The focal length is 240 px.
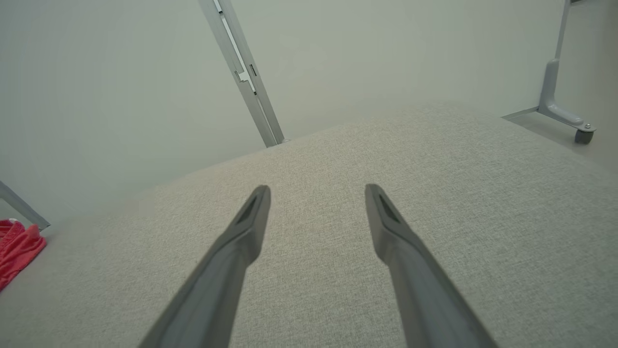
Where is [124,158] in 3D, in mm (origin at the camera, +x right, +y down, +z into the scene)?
(-648, -53, 824)

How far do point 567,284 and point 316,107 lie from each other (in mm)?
723

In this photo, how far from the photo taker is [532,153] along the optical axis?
278 mm

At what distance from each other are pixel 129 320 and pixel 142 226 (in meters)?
0.17

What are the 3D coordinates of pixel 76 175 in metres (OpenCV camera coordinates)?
(-0.852, 0.009, 0.840)

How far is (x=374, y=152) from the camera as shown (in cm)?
36.3

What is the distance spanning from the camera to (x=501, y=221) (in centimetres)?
21.9

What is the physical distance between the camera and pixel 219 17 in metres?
0.64

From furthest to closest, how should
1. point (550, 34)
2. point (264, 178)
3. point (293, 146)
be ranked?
point (550, 34) > point (293, 146) > point (264, 178)

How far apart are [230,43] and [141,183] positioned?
614 mm

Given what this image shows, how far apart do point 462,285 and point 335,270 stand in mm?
105

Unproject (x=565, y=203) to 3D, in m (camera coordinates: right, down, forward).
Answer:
(0.247, 0.029, 0.215)

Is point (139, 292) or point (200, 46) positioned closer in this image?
point (139, 292)

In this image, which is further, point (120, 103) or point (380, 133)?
point (120, 103)

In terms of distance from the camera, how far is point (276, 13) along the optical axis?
650mm

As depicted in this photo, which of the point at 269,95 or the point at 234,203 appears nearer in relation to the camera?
the point at 234,203

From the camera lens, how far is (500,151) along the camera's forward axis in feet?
0.97

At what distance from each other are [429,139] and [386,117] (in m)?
0.14

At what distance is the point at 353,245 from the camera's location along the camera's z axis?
0.24 metres

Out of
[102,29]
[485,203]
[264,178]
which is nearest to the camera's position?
[485,203]

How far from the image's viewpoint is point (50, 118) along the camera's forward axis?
0.73 meters

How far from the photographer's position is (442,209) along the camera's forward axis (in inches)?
9.70

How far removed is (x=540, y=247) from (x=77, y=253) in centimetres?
61.4
